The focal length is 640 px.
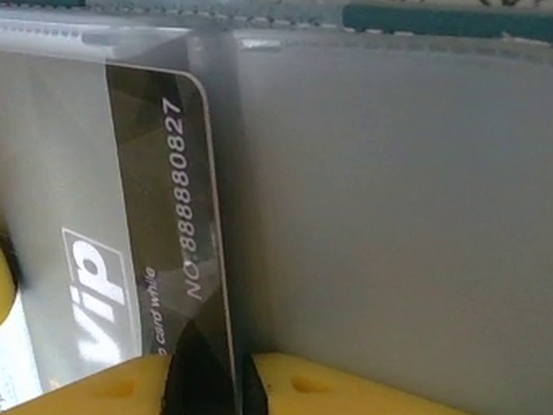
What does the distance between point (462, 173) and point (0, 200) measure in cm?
8.6

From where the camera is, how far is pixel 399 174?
0.223 feet

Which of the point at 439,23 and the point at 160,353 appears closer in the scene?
the point at 439,23

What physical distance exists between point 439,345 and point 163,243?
38 millimetres

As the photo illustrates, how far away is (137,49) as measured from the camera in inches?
3.04

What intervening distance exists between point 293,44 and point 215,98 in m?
0.012

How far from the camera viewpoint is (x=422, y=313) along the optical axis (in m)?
0.073

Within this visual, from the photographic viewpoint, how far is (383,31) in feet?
0.209

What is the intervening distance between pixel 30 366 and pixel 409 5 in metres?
0.115

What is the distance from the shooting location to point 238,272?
0.087 meters

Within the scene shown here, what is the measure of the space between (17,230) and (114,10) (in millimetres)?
51

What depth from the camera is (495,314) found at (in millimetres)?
68

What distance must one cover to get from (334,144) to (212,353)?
37mm

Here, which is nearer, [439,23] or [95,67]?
[439,23]

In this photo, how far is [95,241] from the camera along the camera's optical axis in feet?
0.324

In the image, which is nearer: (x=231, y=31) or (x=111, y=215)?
(x=231, y=31)

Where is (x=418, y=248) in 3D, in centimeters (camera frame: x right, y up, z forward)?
(1.5, -0.4, 7.0)

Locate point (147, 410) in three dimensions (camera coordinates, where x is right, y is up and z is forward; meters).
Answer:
(-0.015, -0.023, 0.074)

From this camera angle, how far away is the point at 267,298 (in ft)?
0.282

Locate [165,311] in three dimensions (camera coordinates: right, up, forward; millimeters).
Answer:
(-16, -15, 93)

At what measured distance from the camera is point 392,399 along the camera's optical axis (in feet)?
0.257
